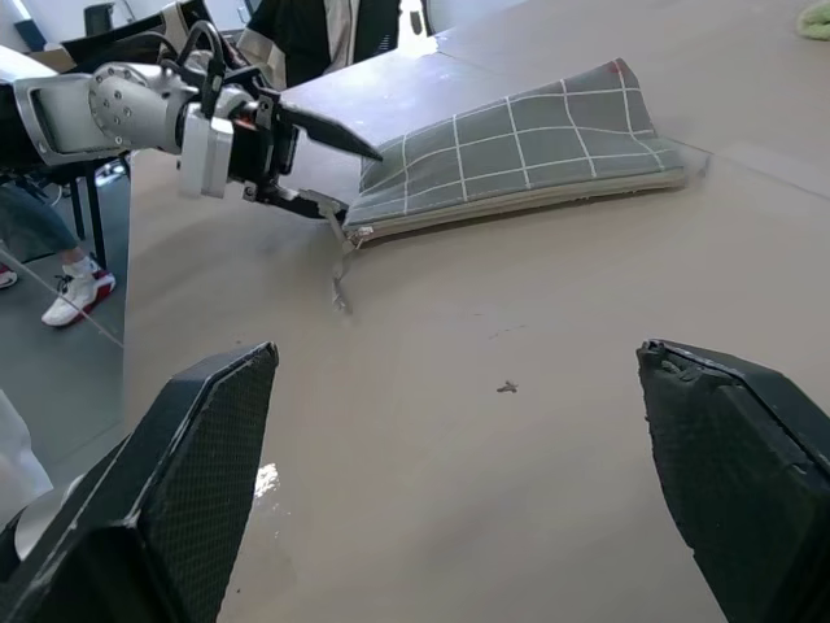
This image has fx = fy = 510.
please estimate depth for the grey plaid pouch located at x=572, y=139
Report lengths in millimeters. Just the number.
318
